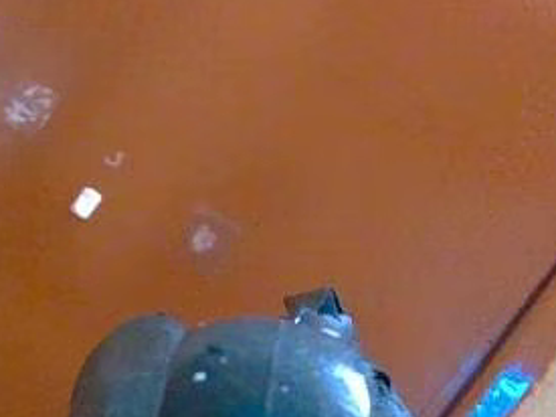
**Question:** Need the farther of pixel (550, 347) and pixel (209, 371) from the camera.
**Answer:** Pixel (550, 347).

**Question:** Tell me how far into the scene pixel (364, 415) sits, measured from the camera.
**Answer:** 0.065 m.

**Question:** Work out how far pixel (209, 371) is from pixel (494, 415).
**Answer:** 0.691 m.

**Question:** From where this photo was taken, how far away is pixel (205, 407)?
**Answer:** 0.061 m.

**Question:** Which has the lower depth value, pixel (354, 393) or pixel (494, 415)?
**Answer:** Pixel (354, 393).

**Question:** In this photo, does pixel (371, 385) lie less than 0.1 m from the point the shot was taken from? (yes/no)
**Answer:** Yes.

